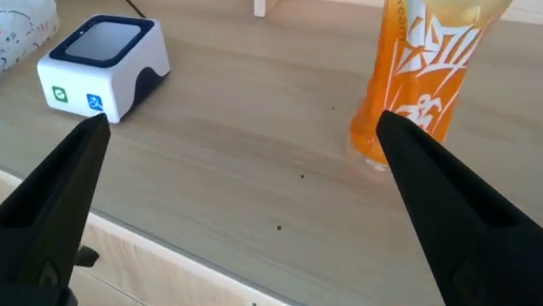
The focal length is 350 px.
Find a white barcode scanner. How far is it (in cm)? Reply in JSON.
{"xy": [104, 67], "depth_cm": 31.6}
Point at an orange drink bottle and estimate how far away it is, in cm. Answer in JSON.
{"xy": [442, 53], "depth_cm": 20.2}
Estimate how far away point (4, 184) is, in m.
0.327
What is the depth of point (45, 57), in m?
0.341
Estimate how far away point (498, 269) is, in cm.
6.9
